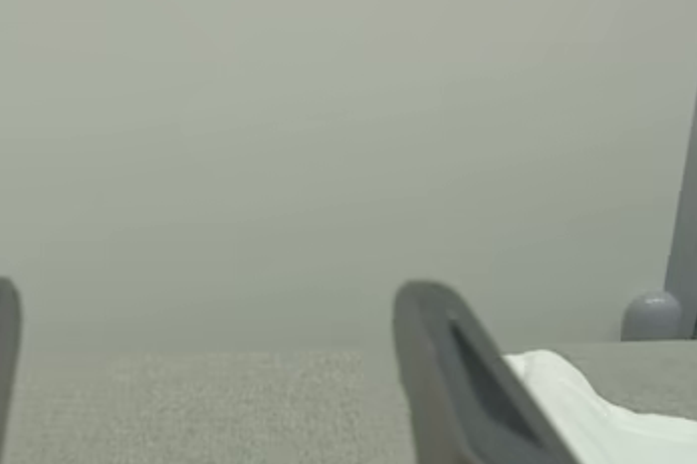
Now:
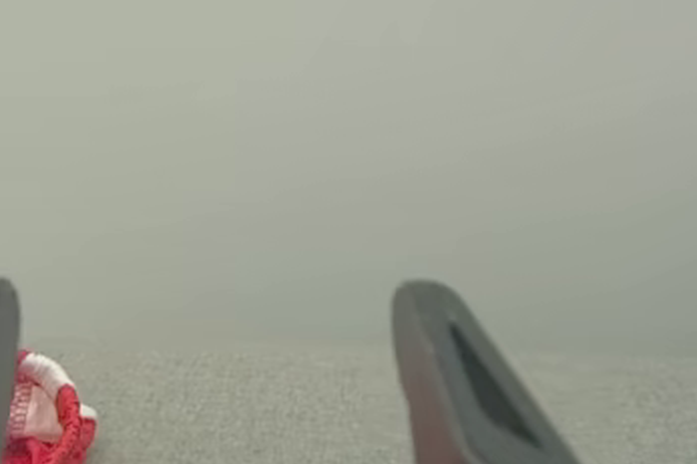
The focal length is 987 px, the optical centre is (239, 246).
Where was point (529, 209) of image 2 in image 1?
[325, 203]
